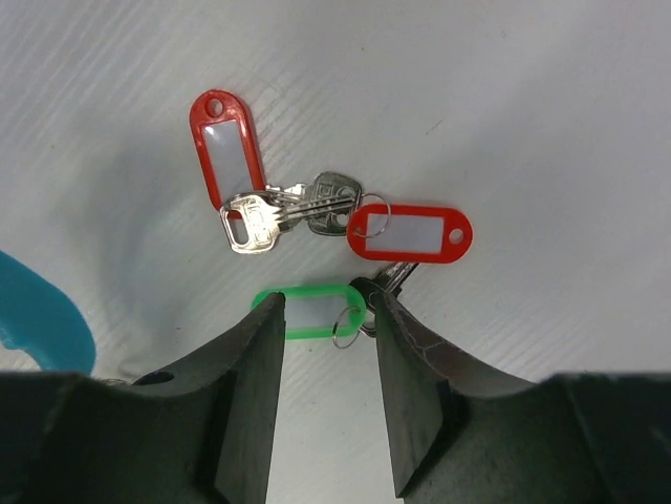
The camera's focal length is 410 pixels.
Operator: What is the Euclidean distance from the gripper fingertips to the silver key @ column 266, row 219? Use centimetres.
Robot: It's 4.1 cm.
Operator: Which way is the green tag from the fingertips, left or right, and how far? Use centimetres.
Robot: It's 0.6 cm to the left.
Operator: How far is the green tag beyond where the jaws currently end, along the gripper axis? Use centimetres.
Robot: Something like 0.9 cm.
